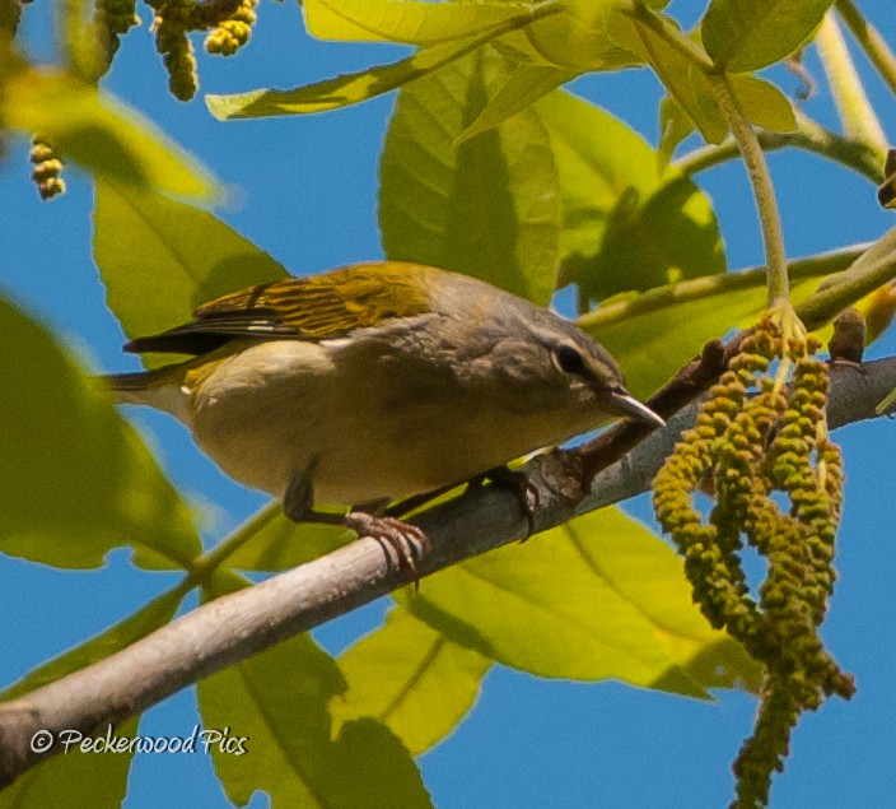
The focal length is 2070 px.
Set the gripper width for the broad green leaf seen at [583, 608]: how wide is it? about 30 millimetres
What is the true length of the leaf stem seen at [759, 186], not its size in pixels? about 37 millimetres
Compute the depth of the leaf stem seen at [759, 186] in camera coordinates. about 336 millimetres
